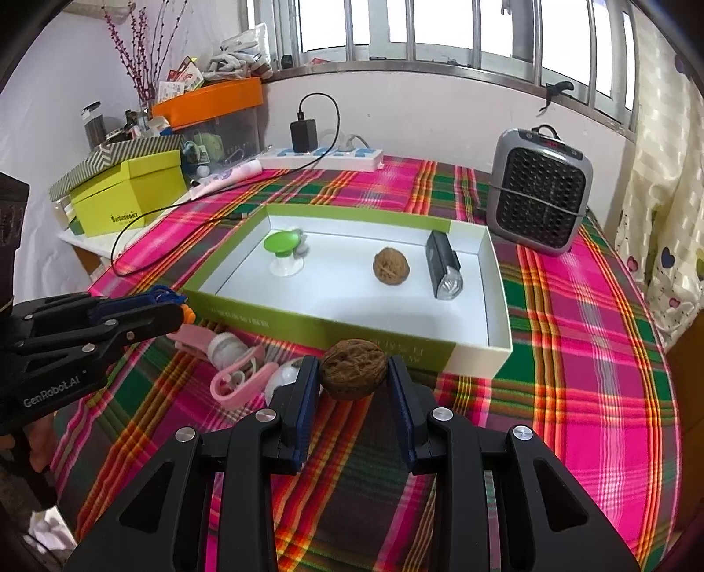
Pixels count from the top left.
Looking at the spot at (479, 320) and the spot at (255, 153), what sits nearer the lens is the spot at (479, 320).
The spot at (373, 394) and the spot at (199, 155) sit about 0.636 metres from each other.
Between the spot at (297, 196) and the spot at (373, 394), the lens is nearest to the spot at (373, 394).
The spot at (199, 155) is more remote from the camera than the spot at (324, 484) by 0.382 metres.
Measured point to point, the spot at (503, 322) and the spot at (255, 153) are 0.685 metres apart.
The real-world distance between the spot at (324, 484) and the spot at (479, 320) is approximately 0.161 metres.
